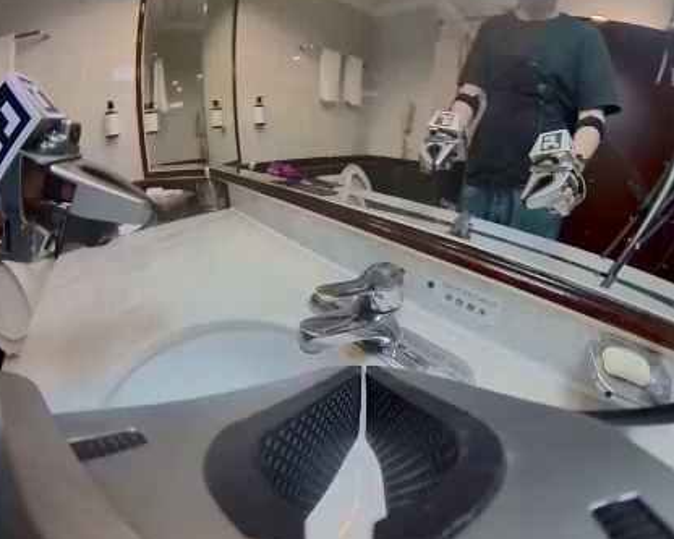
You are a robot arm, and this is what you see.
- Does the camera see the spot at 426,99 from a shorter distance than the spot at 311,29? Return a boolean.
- False
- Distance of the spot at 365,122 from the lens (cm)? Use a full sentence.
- The distance between the camera and the spot at 365,122 comes out to 171 cm.
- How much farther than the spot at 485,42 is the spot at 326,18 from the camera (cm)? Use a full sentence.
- The front-to-back separation from the spot at 485,42 back to the spot at 326,18 is 64 cm.
